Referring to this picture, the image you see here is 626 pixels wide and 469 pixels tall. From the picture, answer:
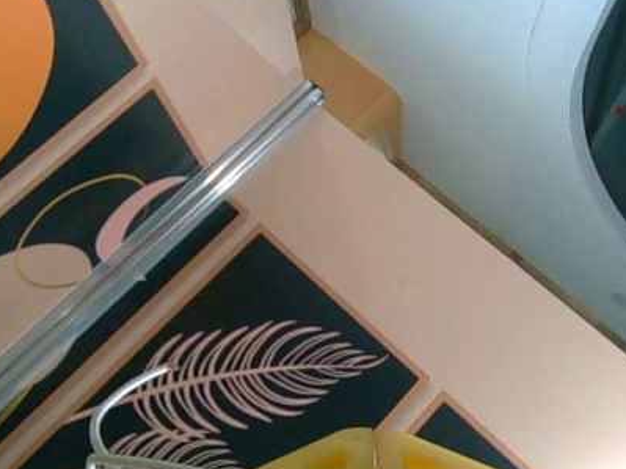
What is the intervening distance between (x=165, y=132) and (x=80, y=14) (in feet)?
0.734

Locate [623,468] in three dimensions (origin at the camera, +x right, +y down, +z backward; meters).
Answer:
(0.386, 0.291, -0.741)

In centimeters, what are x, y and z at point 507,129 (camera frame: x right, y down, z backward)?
(84.8, -45.8, -265.0)

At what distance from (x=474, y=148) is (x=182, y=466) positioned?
8.149 ft

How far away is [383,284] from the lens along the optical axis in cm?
86.1

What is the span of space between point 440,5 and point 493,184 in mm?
1051

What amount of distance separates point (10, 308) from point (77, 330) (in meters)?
0.105

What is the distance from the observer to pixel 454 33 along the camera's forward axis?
2.449 meters

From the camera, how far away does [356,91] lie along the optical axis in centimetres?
320.9

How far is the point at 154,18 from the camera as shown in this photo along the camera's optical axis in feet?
2.123

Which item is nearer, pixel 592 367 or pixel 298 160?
pixel 592 367

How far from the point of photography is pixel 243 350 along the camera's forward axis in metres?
0.855

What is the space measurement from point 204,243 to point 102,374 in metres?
0.224

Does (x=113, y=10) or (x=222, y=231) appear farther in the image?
(x=222, y=231)

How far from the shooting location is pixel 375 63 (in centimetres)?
313.0

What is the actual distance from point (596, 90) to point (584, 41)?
0.356 metres

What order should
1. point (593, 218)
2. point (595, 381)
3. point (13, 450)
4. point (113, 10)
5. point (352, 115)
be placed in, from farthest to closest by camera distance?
point (352, 115)
point (593, 218)
point (13, 450)
point (595, 381)
point (113, 10)

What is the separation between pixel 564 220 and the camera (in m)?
2.849

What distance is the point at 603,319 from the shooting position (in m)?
3.276

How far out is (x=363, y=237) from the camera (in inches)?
34.93

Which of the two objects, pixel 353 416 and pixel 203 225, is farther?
pixel 203 225

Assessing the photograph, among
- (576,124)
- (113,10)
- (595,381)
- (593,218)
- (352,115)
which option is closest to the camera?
(113,10)

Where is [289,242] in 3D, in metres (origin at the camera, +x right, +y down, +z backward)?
(-0.033, 0.011, -0.898)
